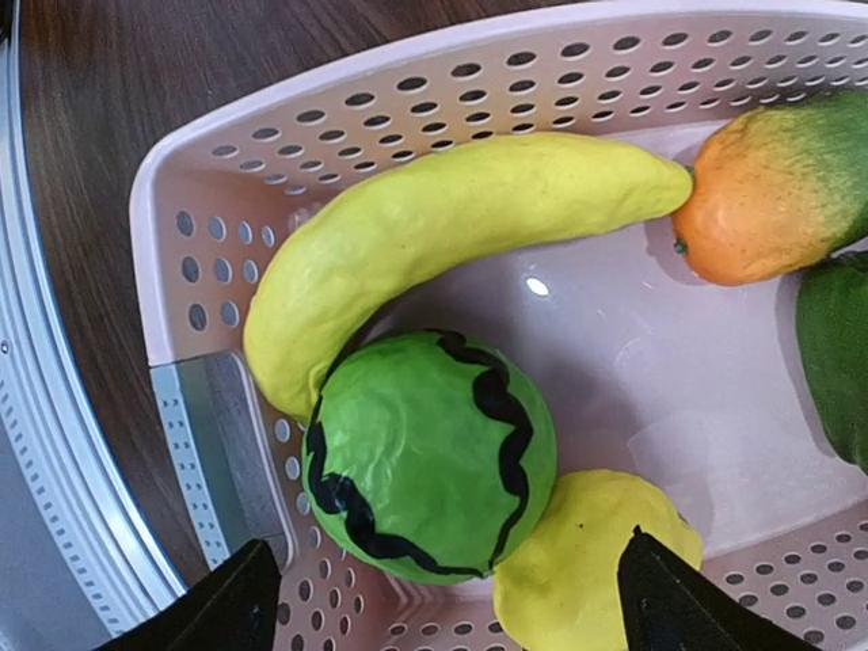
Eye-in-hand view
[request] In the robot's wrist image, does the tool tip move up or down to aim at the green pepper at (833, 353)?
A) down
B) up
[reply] B
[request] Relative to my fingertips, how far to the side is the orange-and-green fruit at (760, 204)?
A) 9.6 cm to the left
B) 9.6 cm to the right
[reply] B
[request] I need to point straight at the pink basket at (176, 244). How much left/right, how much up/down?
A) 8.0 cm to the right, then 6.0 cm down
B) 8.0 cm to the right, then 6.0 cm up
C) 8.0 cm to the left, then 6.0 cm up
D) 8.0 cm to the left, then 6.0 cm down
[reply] C
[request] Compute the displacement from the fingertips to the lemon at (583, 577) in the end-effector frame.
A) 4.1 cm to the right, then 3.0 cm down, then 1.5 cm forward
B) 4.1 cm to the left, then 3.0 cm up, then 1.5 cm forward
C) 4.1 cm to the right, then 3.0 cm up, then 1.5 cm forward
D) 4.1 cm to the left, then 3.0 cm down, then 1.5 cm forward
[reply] A
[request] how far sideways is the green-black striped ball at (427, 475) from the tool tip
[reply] 0.5 cm to the left
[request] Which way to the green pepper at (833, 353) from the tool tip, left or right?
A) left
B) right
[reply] B
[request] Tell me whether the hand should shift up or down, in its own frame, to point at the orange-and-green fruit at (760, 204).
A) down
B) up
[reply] B
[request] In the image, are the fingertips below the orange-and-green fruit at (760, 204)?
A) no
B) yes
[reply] B
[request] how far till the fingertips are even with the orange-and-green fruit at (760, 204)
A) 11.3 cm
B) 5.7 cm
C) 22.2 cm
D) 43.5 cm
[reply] B
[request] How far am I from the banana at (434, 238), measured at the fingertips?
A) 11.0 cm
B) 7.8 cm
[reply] B
